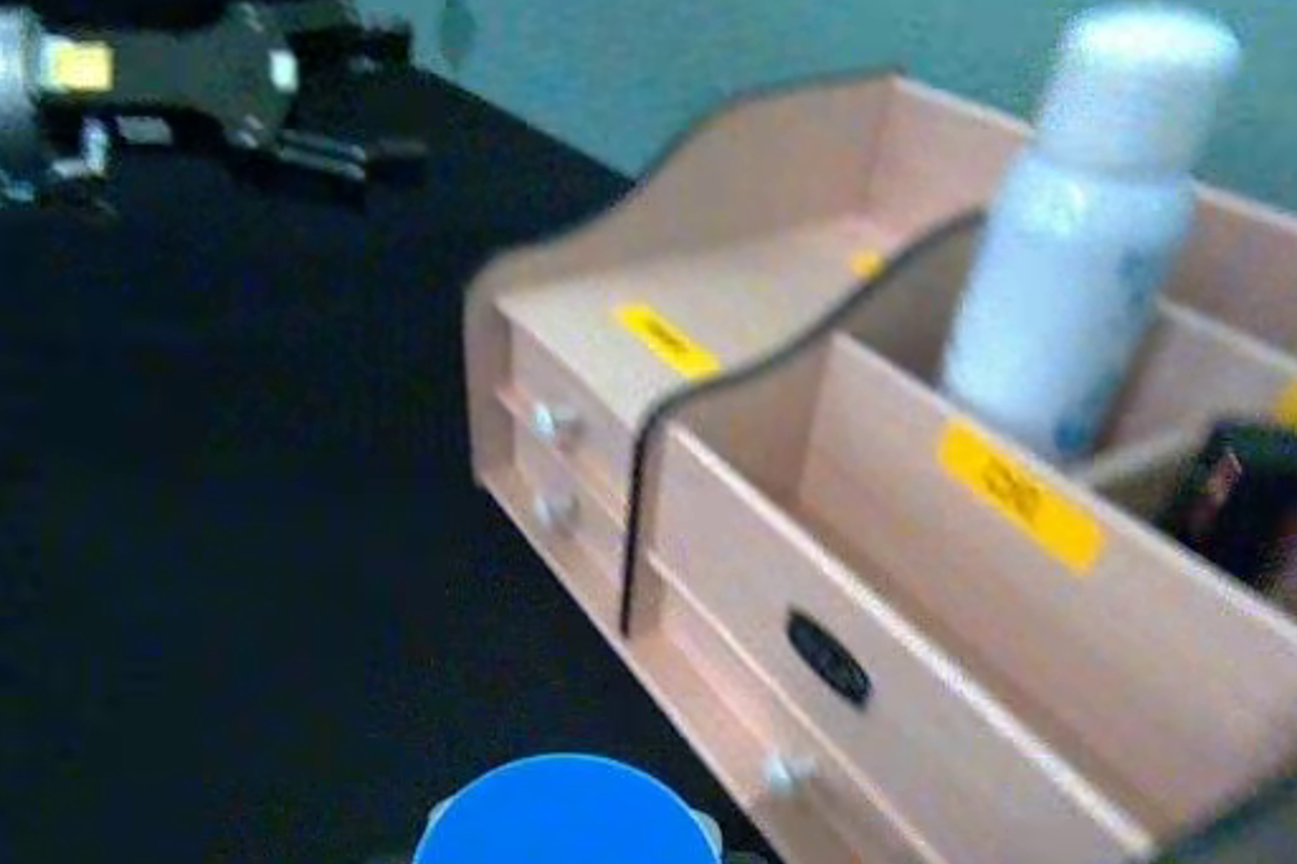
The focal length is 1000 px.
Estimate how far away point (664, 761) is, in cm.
30.6
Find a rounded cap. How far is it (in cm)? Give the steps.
Pixel: (1143, 74)
Edge pixels: (1057, 64), (1214, 112)
Size in the image = √((1214 − 1057)² + (112 − 64)²) = 164 px
Real size ≈ 3.4 cm
Depth = focal length × real size ÷ size in the image = 1000 × 3.4 ÷ 164 = 20.7 cm
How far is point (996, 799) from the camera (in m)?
0.205
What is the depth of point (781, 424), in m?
0.305
